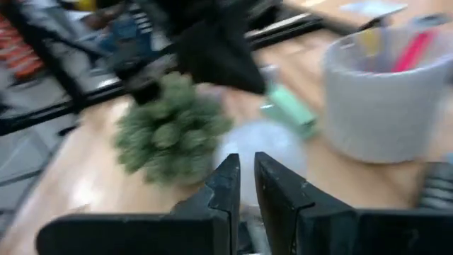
Prompt: If I put my fingers on the right side of the potted succulent, from the camera's view, are they between the potted succulent and the ribbed white cup?
Response: yes

Prompt: If a scanner moves across this frame left to right, which of the ribbed white cup or the potted succulent gets scanned earlier?
Response: the potted succulent

